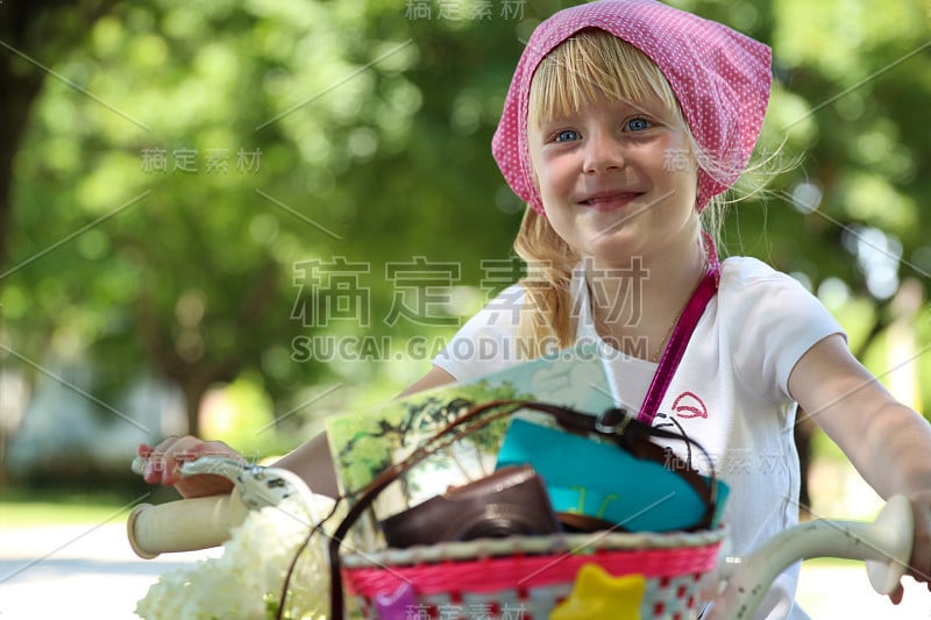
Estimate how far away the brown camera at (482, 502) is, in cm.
171.9
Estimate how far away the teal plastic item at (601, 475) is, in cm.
175.4
